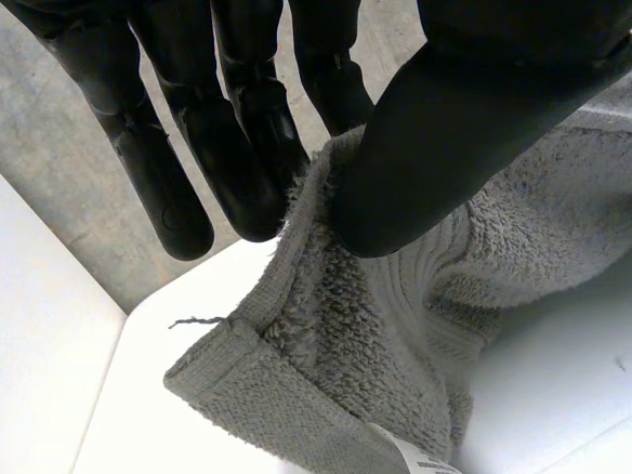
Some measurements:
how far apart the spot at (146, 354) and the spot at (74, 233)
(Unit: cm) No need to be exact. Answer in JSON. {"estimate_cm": 24}
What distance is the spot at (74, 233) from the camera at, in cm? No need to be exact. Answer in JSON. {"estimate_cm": 63}
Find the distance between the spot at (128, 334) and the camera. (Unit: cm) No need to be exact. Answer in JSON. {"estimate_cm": 60}
